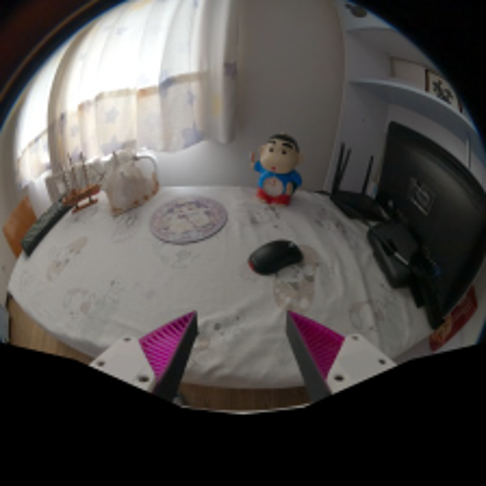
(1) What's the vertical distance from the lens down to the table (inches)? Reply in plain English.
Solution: The lens's height over the table is 12.4 in.
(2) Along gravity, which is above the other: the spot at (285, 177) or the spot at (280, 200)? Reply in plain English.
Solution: The one that's higher is the spot at (285, 177).
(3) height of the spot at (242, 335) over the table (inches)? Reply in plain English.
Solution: The spot at (242, 335) is 0.0 in above the table.
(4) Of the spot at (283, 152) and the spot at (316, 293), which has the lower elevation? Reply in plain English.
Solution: The one that's lower is the spot at (316, 293).
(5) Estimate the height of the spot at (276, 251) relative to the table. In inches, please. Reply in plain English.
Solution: Relative to the table, the height of the spot at (276, 251) is 1.1 in.
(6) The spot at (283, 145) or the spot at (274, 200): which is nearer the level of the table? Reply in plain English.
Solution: Of the spot at (283, 145) and the spot at (274, 200), the spot at (274, 200) is lower.
